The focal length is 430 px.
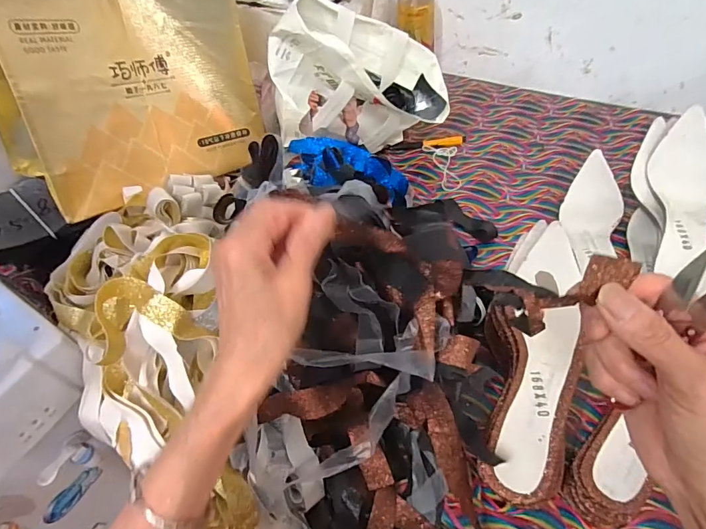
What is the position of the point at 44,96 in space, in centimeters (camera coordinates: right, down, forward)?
(-37.5, -20.4, 53.4)

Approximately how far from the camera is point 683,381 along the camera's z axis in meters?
0.208

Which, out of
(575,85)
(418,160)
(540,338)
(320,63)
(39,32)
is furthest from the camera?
(575,85)

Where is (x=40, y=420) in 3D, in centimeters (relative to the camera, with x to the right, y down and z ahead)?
(-33.5, 16.8, 46.5)

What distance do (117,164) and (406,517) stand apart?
575 mm

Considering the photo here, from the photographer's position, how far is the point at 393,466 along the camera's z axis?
40.7cm

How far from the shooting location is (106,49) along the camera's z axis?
1.923ft

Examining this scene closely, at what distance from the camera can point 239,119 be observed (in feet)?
2.321

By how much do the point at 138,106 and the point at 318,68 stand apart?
0.879 feet

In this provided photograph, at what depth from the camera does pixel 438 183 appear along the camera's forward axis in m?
0.684

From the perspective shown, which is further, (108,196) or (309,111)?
(309,111)

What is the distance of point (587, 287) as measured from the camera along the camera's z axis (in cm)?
23.9

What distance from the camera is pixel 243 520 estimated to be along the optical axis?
0.408 meters

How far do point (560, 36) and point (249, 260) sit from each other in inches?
30.53

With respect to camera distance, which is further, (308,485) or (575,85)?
(575,85)

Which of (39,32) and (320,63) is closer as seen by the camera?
(39,32)

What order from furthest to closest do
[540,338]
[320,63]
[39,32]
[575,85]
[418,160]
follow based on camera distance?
1. [575,85]
2. [418,160]
3. [320,63]
4. [39,32]
5. [540,338]

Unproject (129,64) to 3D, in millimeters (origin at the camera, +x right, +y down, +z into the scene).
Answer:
(-310, -279, 608)

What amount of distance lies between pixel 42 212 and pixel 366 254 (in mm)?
496

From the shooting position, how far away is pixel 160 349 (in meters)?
0.392

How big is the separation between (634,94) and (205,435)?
0.885 meters

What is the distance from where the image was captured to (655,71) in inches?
28.61

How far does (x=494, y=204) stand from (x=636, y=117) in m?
0.345
